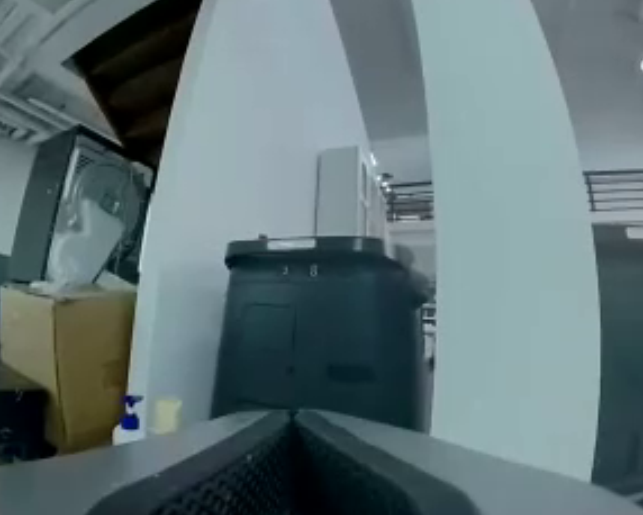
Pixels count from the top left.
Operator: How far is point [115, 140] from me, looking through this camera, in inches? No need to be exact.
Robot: 100
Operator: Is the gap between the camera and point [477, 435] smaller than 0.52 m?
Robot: Yes
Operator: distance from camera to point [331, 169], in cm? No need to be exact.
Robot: 212
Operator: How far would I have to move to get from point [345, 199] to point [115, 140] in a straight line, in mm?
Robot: 2096
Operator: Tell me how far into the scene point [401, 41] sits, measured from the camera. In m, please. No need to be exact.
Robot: 4.17
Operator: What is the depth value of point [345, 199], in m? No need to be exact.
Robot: 2.04
